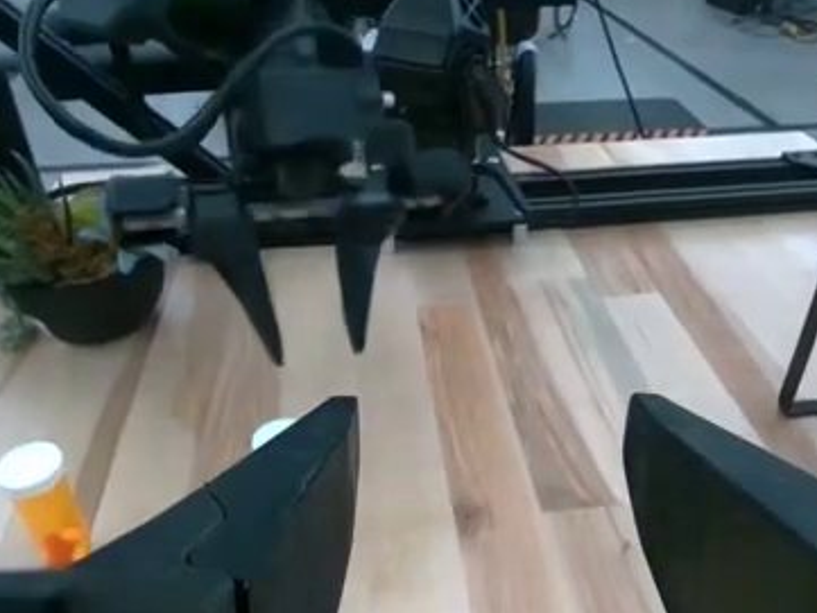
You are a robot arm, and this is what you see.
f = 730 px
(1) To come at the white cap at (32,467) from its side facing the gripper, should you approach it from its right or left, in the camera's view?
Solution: Right
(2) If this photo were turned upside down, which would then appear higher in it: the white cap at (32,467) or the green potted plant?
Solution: The white cap
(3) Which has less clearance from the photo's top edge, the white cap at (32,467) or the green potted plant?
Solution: The green potted plant
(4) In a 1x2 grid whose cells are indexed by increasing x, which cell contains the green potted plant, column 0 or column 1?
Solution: Column 0
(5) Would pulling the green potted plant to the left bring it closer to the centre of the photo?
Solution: No
